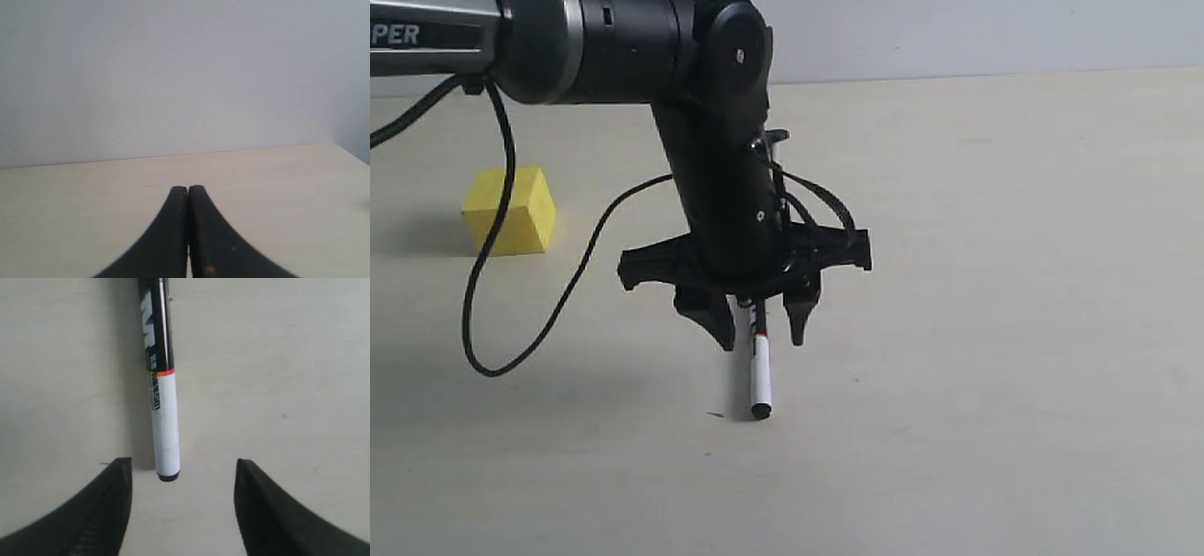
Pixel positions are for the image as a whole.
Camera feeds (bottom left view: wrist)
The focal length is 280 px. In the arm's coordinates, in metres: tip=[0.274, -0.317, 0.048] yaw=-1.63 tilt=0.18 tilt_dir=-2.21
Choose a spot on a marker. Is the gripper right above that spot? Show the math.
Marker: pixel (165, 428)
Spot straight below the gripper: (175, 426)
Gap right in the picture ≈ -0.006 m
Gap up in the picture ≈ 0.000 m
Picture right, in the arm's axes = (cos(yaw), sin(yaw)) = (cos(-1.63), sin(-1.63)) = (-0.059, -0.998)
Picture up, in the arm's axes = (-sin(yaw), cos(yaw)) = (0.998, -0.059)
Move = gap right × picture right + gap up × picture up = -0.006 × (-0.059, -0.998) + 0.000 × (0.998, -0.059) = (0.000, 0.006) m
Goal = tip + move = (0.274, -0.317) + (0.000, 0.006) = (0.274, -0.311) m
Distance to move = √(0.000² + 0.006²) = 0.006 m
Lined up (within 0.02 m)? 0.006 < 0.02, so yes
